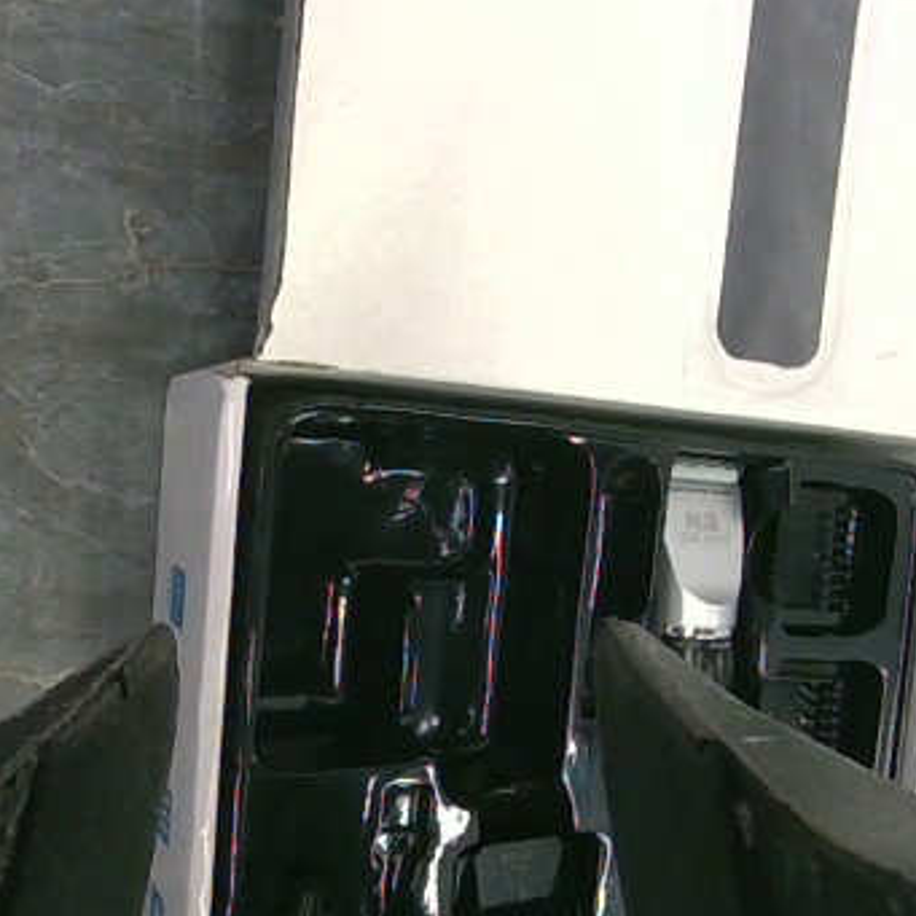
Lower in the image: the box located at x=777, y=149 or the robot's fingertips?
the robot's fingertips

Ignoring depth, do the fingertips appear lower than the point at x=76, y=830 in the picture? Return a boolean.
false

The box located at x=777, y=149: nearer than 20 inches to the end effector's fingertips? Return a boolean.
true

